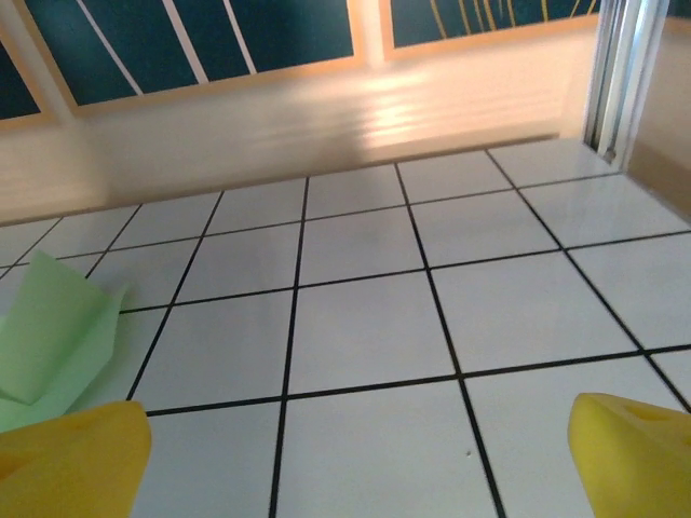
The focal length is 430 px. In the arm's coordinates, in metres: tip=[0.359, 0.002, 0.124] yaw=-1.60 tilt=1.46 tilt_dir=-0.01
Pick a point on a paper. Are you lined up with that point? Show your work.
Paper: at (58, 326)
Where the gripper would land if lowered vertically: below the picture
Offset right in the picture ≈ -0.221 m
Offset up in the picture ≈ 0.167 m
Picture right, in the arm's axes = (cos(yaw), sin(yaw)) = (cos(-1.60), sin(-1.60)) = (-0.029, -1.000)
Picture up, in the arm's axes = (-sin(yaw), cos(yaw)) = (1.000, -0.029)
Move = offset right × picture right + offset up × picture up = -0.221 × (-0.029, -1.000) + 0.167 × (1.000, -0.029) = (0.173, 0.216) m
Target = tip + move = (0.359, 0.002) + (0.173, 0.216) = (0.532, 0.218) m
Distance to move = √(0.173² + 0.216²) = 0.277 m
Lined up (within 0.02 m)? 0.277 ≥ 0.02, so no
